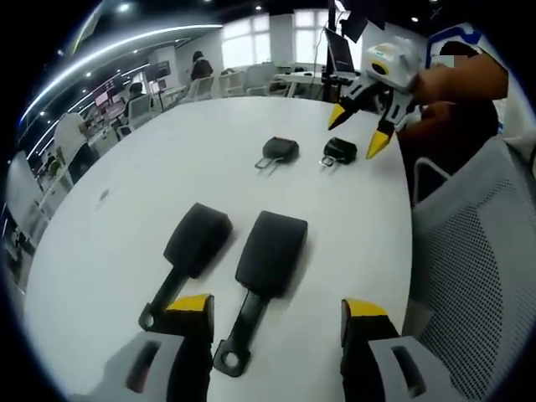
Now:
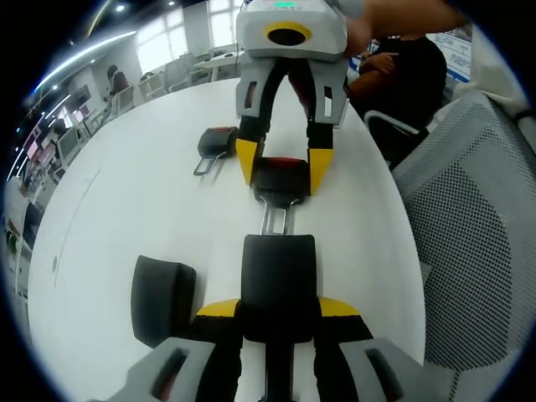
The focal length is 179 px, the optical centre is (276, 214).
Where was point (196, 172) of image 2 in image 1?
[256, 166]
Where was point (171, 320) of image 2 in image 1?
[200, 249]
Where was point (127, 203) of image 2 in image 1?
[194, 171]
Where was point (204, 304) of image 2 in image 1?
[229, 252]
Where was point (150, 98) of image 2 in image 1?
[227, 94]
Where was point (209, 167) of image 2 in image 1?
[267, 165]
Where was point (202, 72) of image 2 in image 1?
[281, 83]
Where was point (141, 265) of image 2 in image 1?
[194, 209]
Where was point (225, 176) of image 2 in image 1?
[278, 174]
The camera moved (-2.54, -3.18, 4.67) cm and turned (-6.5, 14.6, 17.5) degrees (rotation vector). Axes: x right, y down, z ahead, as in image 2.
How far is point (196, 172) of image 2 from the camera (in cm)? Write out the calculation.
In image 1: (256, 166)
Lens distortion: too large to triangulate
Depth ≈ 19.1 cm
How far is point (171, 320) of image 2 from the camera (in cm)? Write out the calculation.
In image 1: (200, 249)
Lens distortion: too large to triangulate
Depth ≈ 9.5 cm
